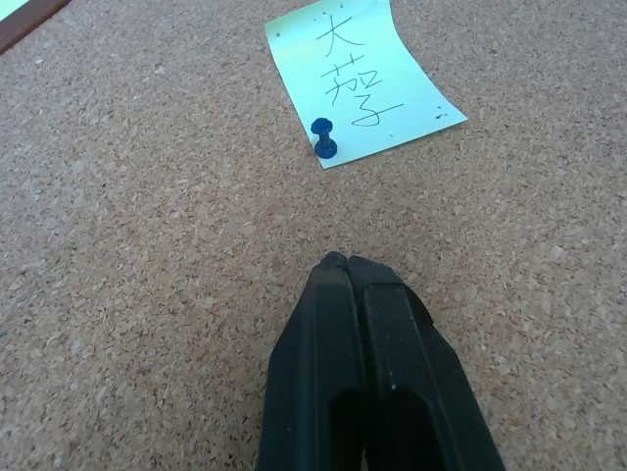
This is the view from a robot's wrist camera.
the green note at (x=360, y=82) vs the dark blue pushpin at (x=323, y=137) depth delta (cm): 2.5
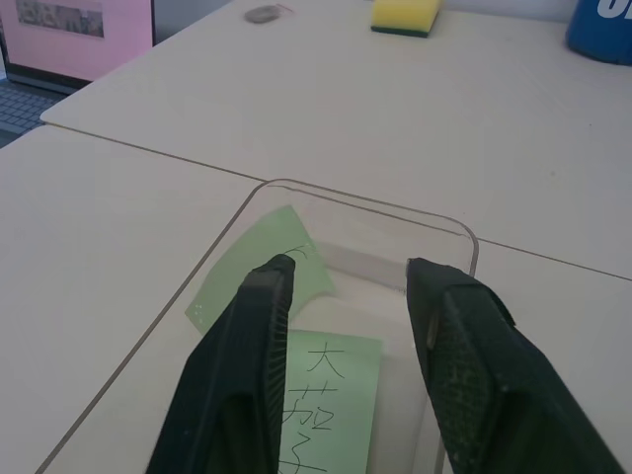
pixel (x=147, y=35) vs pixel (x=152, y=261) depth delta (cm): 42.4
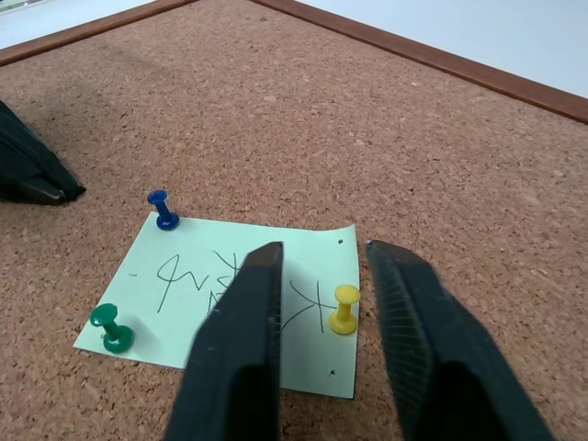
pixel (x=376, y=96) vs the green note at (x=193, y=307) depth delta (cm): 7.4
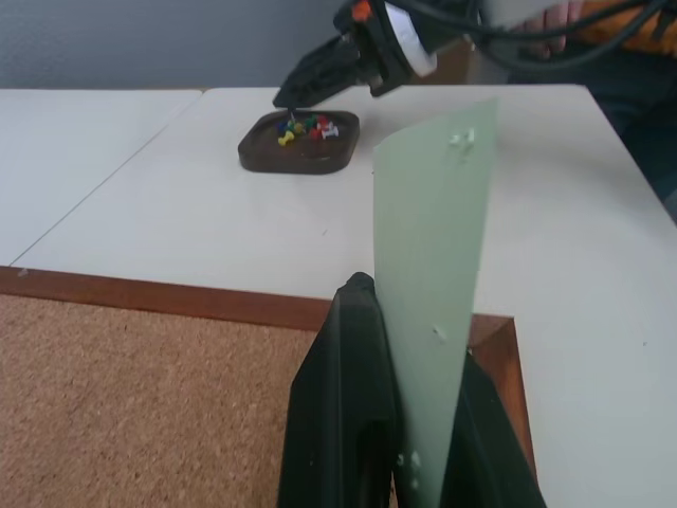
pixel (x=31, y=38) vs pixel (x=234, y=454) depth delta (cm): 45.2
